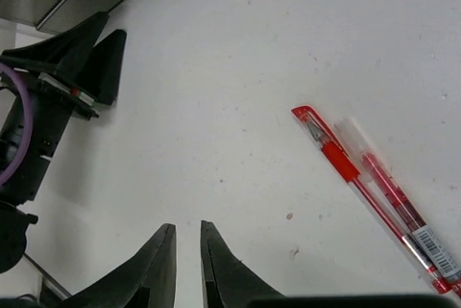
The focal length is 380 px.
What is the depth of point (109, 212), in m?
0.441
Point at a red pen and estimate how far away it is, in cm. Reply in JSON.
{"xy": [322, 135], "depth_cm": 26.0}
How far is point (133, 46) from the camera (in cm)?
40.2
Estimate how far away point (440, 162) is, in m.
0.219
